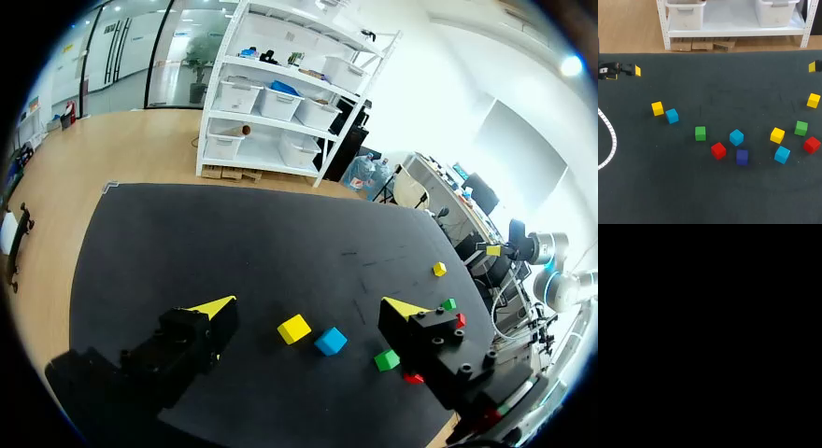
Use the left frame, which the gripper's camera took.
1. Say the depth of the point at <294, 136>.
1.67 m
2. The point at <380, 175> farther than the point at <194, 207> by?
1.70 m
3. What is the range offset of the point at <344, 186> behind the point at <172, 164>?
0.84 m
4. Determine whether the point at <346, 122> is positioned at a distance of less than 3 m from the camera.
yes
